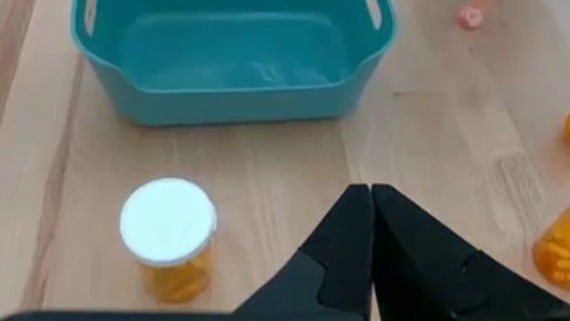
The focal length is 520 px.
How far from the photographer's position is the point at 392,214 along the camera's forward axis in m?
0.09

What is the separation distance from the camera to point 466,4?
476 millimetres

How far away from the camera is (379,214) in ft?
0.29

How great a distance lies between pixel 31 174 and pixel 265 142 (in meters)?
0.15

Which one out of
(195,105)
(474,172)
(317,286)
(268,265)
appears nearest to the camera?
(317,286)

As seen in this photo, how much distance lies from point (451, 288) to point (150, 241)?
0.21 m

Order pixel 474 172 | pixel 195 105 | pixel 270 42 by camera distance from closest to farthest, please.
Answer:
pixel 195 105 → pixel 474 172 → pixel 270 42

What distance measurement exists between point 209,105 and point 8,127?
13.8 centimetres

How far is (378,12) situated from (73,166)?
266 mm

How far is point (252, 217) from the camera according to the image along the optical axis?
33.6 cm

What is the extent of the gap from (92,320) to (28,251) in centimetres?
31.0

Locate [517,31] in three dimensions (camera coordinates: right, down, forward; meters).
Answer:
(0.216, -0.120, 0.461)

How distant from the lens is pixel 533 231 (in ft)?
1.13

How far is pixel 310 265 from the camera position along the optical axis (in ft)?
0.23

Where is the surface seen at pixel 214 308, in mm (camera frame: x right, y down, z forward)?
(-39, 83, 303)

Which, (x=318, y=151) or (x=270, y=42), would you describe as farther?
(x=270, y=42)

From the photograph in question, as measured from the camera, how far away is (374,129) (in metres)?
0.38

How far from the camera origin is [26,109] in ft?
1.21

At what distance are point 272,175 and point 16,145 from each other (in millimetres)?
169

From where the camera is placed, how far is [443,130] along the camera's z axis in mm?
388

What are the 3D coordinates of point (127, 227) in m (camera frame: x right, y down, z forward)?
(-0.074, 0.031, 0.256)

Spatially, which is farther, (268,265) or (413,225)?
(268,265)

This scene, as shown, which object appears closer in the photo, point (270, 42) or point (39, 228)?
point (39, 228)
